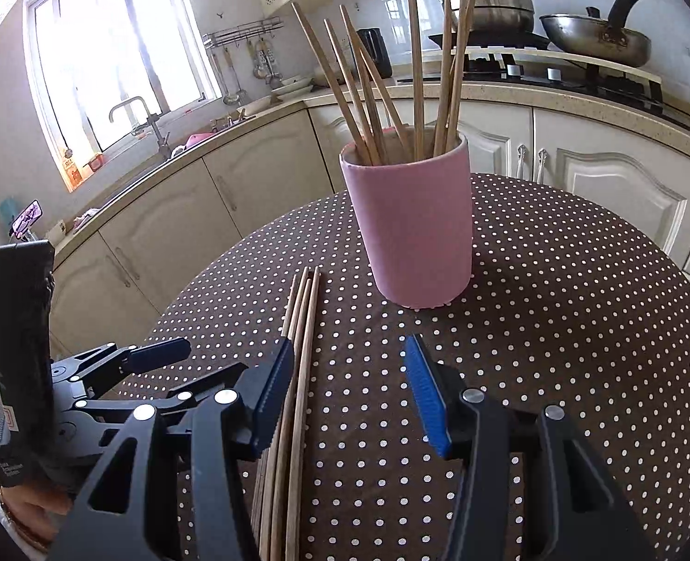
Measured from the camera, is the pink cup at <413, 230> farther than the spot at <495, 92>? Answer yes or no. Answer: no
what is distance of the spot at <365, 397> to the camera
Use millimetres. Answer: roughly 165mm
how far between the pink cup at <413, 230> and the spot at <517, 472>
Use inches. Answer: roughly 5.9in
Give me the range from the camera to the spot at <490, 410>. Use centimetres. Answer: roughly 6.9cm
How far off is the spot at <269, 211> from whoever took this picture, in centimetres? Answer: roughly 102.2cm
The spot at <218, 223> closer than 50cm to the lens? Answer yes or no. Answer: no
